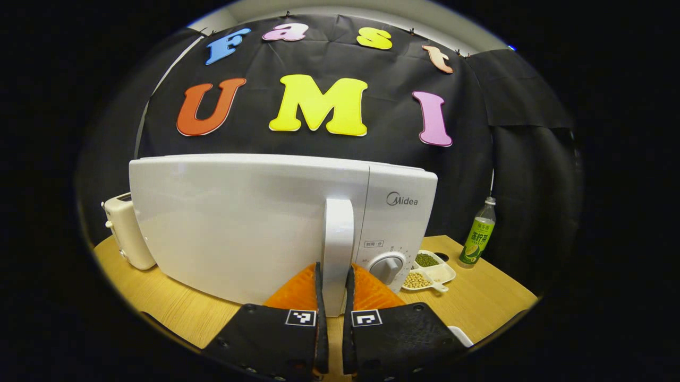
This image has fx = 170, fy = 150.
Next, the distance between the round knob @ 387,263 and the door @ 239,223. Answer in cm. 14.8cm
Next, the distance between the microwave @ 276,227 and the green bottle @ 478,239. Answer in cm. 44.5cm
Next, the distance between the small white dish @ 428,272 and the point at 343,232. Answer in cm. 32.8cm
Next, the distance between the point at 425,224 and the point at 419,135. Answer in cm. 59.1cm
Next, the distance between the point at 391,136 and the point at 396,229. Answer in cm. 54.8cm
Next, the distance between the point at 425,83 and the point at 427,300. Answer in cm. 93.7cm
